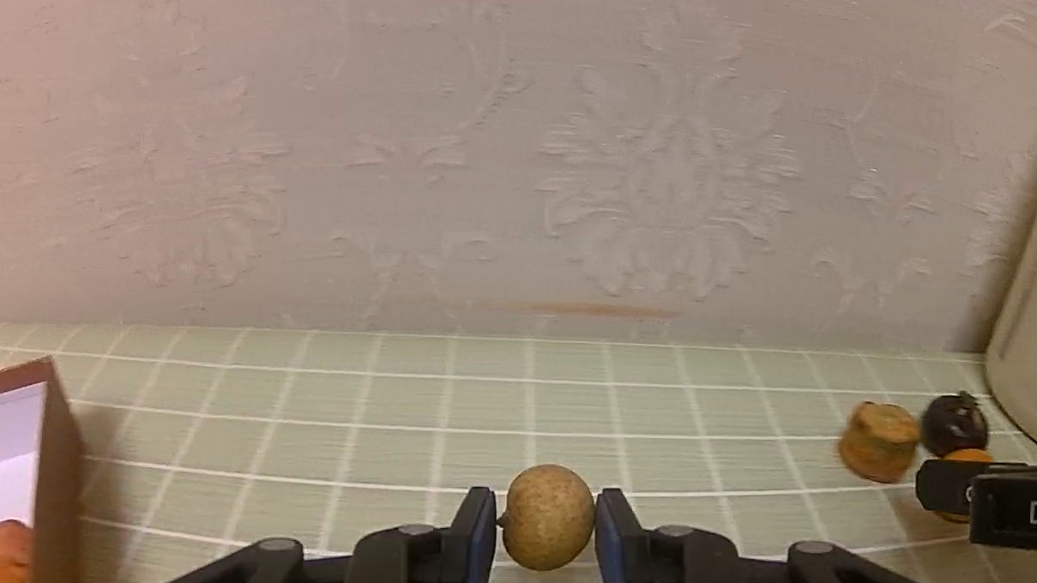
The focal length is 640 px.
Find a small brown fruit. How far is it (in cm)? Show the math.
Pixel: (546, 526)
Edges: (548, 465), (548, 569)
Span in pixels = 569 − 465 = 104 px
Physical span ≈ 2.5 cm
Distance = focal length × physical span ÷ span in pixels = 640 × 2.5 ÷ 104 = 15.4 cm
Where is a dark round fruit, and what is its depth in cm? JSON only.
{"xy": [951, 422], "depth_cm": 26.3}
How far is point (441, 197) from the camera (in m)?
0.313
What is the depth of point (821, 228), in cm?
33.1
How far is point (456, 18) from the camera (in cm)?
26.6
